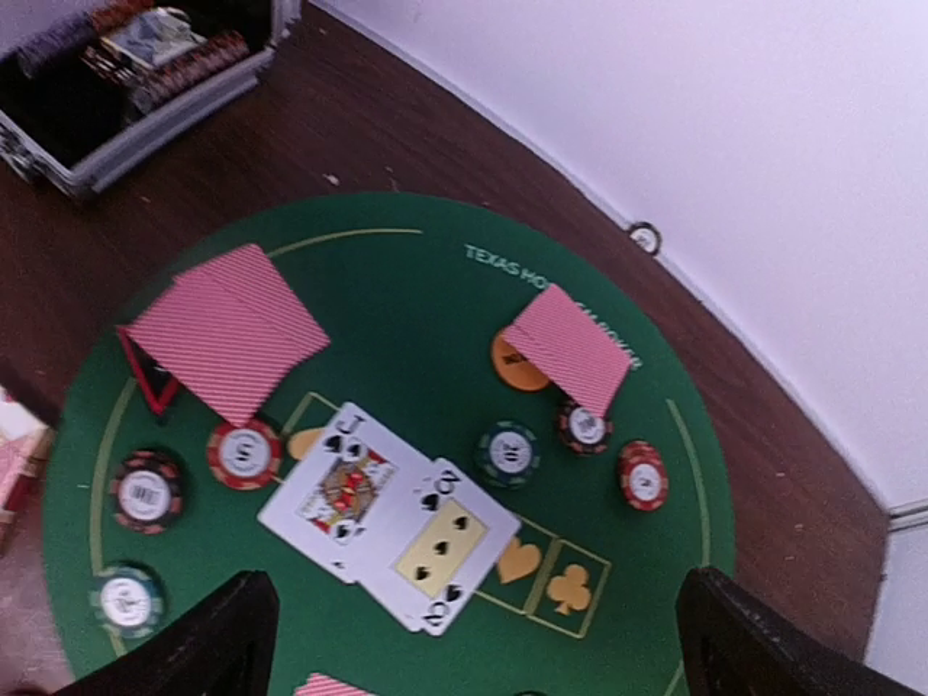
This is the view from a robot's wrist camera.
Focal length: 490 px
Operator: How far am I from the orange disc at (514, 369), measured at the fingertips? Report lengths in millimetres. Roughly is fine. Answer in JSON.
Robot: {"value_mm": 244}
